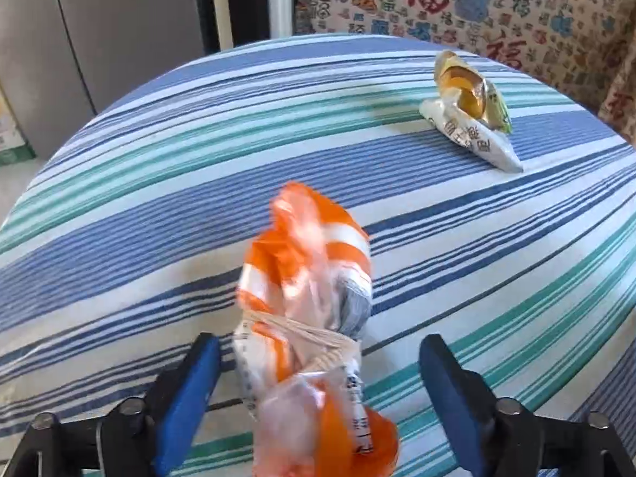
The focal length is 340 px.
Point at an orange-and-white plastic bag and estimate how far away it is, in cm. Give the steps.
Location: (304, 290)
Edge pixels: (236, 361), (358, 344)
Span in the image = √((358 − 236)² + (361 − 344)²) = 123 px
Real span ≈ 3.8 cm
Distance = focal length × real span / span in the image = 340 × 3.8 / 123 = 10.5 cm
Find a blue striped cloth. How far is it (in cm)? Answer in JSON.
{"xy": [118, 258], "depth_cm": 15.7}
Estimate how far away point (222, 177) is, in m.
0.192
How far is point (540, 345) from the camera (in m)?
0.133
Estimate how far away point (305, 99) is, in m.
0.248
